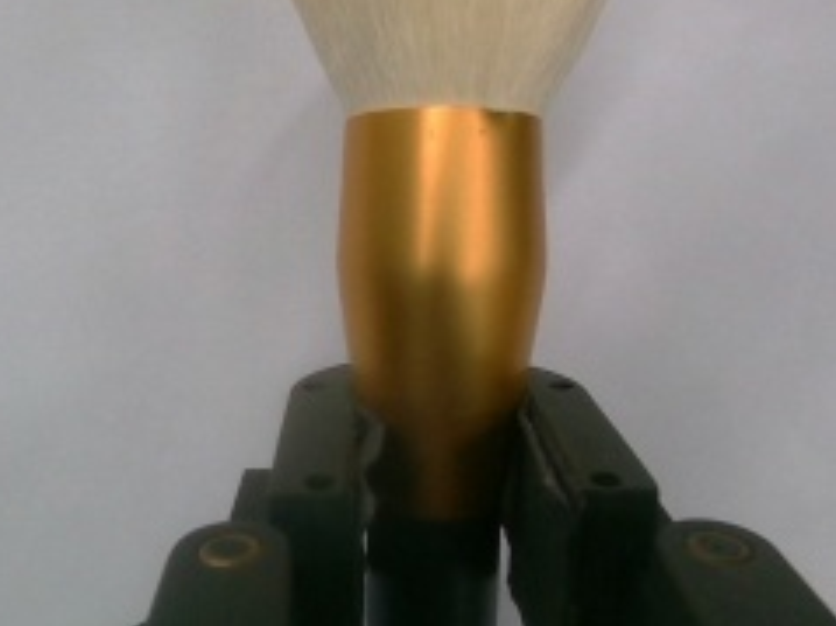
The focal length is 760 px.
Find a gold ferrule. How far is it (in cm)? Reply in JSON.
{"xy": [438, 197], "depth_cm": 7.2}
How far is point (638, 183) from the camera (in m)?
0.144
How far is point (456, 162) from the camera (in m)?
0.071
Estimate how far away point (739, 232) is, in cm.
14.5
